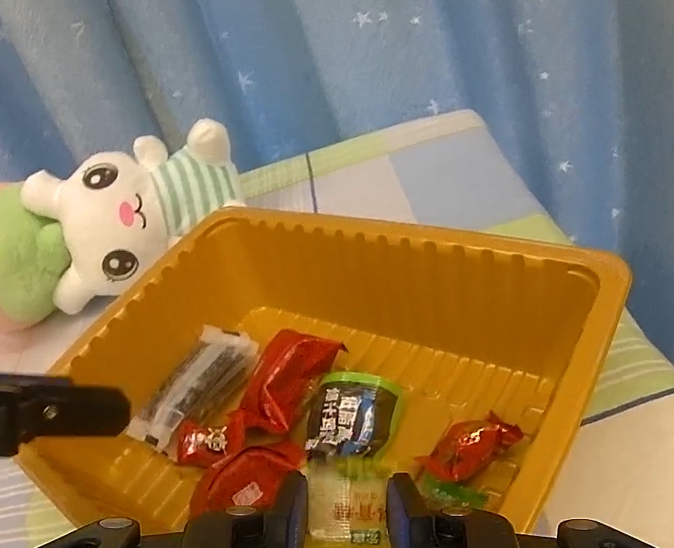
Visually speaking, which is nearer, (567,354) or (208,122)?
(567,354)

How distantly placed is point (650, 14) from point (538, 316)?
20.99 inches

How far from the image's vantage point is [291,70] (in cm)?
64.4

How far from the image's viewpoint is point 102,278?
44.3 cm

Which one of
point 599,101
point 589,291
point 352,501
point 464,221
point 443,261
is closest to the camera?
point 352,501

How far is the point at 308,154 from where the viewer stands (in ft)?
1.932

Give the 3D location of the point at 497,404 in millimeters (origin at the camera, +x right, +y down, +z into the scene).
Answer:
(80, 64, 271)

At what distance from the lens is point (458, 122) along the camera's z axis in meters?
0.549

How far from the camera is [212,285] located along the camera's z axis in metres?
0.375

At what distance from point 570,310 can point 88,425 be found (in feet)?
0.681

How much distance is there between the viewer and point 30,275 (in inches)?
17.17

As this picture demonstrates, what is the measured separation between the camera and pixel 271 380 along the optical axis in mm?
289

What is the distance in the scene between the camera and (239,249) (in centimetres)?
38.0

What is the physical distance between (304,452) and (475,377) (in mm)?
97

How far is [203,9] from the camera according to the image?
23.60 inches

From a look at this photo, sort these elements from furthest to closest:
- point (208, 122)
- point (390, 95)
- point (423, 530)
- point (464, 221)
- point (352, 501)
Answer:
1. point (390, 95)
2. point (208, 122)
3. point (464, 221)
4. point (352, 501)
5. point (423, 530)

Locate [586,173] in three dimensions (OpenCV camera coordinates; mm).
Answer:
(349, -150, 747)

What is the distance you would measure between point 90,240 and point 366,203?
22.7cm

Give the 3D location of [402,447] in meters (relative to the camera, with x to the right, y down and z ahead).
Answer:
(0.032, 0.084, 0.267)

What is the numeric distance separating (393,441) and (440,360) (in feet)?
0.184

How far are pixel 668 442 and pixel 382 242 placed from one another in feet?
0.580

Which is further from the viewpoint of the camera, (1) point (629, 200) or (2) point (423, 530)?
(1) point (629, 200)

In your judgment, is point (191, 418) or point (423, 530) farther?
point (191, 418)
